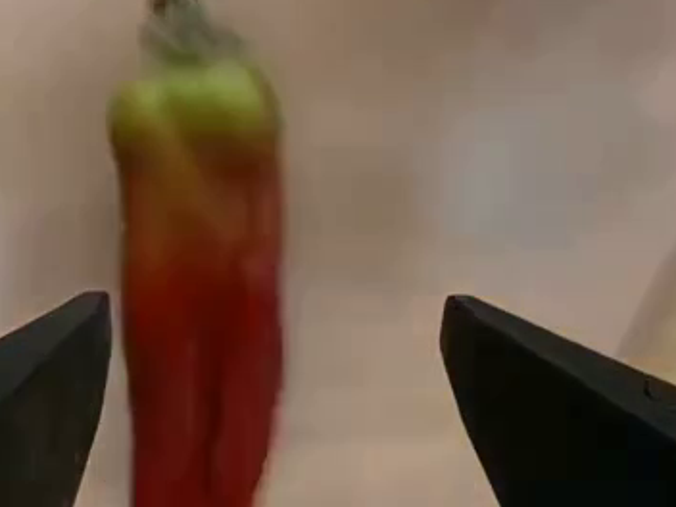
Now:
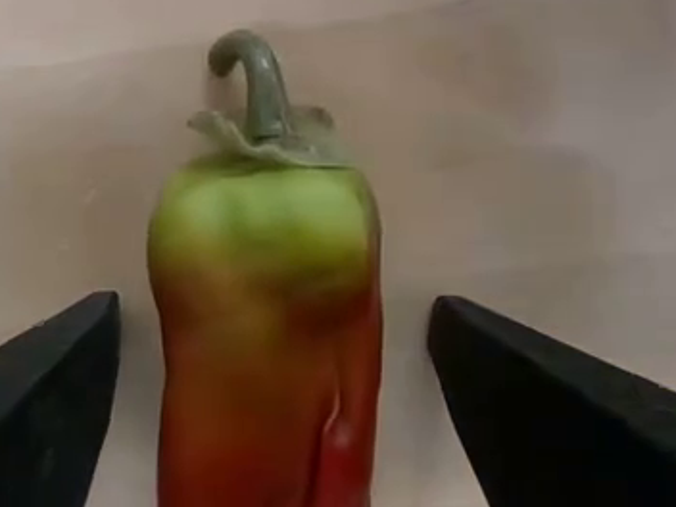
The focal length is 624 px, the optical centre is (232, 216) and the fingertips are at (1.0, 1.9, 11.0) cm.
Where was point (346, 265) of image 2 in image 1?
[253, 128]
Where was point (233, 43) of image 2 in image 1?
out of view
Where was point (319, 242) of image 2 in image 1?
[232, 110]
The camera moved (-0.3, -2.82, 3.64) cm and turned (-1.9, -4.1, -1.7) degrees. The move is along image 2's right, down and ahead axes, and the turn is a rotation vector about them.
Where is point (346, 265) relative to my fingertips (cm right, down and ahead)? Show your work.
In image 1: (253, 128)
Lens distortion: small
Without the rotation = (253, 128) rotated by (1.9, 4.1, 1.7) degrees = (301, 108)
Parallax in y = 108 − 265 = -157 px
Pixels from centre = 108 − 216 = -108 px
Depth = (focal length × move down − pixels from centre × move ahead) ÷ parallax = (624 × (-2.82) − (-108) × 3.64) ÷ (-157) = (-1759.68 − (-393.12)) ÷ (-157) = -1366.56 ÷ (-157) = 8.7 cm
Right of the camera = (x − centre x) × depth ÷ focal length = (346 − 232) × 8.7 ÷ 624 = 1.6 cm
Down from the camera = (y − centre y) × depth ÷ focal length = (265 − 216) × 8.7 ÷ 624 = 0.7 cm
Offset = (right, down, depth) − fingertips = (1.6, 0.7, 8.7) − (1.0, 1.9, 11.0) = (0.6, -1.2, -2.3) cm
Is that point where the fingertips would close? no
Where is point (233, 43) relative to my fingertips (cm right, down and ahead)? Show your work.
In image 1: out of view, so can't triangulate
Estimated depth ≈ 10.1 cm
Right of the camera = (x − centre x) × depth ÷ focal length = (233 − 232) × 10.1 ÷ 624 = 0.0 cm
Down from the camera = (y − centre y) × depth ÷ focal length = (43 − 216) × 10.1 ÷ 624 = -2.8 cm
Offset = (right, down, depth) − fingertips = (0.0, -2.8, 10.1) − (1.0, 1.9, 11.0) = (-1.0, -4.7, -0.9) cm
Is that point where the fingertips would close? no
